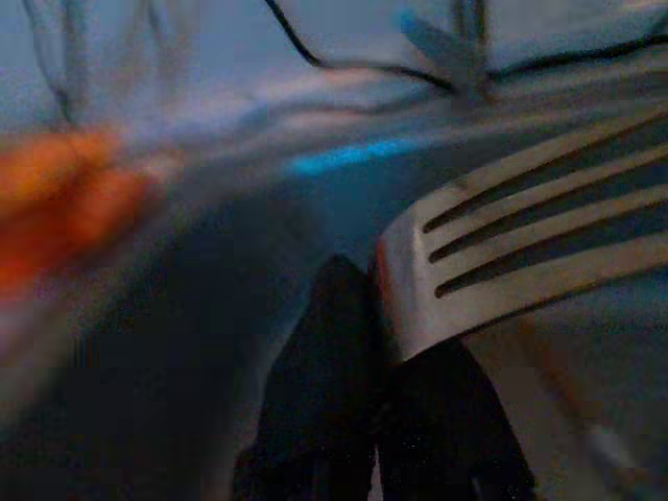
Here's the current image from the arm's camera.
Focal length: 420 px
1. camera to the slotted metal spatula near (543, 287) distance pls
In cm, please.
5.9 centimeters
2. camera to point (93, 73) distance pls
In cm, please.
39.4 centimeters
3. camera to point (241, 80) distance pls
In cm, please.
39.2 centimeters
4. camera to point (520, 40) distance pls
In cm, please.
35.2 centimeters
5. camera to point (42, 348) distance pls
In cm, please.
20.0 centimeters
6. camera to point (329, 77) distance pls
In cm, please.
37.5 centimeters
